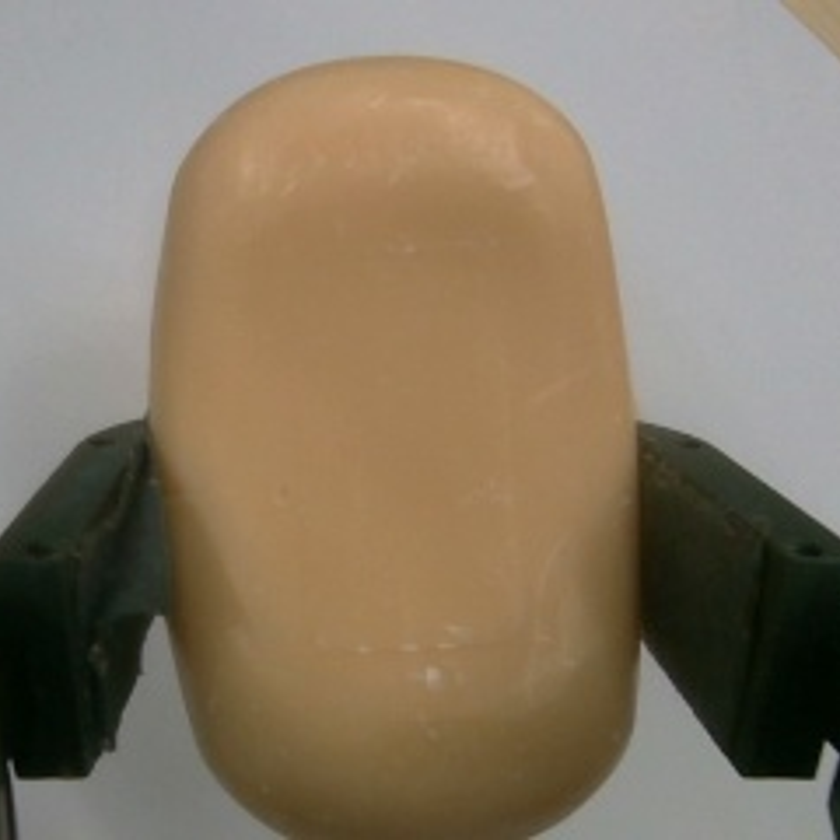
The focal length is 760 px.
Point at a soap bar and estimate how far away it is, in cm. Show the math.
Location: (393, 397)
Edges: (155, 449), (635, 449)
Apparent size = 635 - 155 = 480 px
Real size ≈ 5.4 cm
Depth = focal length · real size / apparent size = 760 · 5.4 / 480 = 8.6 cm
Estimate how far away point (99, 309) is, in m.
0.22
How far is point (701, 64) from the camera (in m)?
0.29
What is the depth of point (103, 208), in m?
0.24
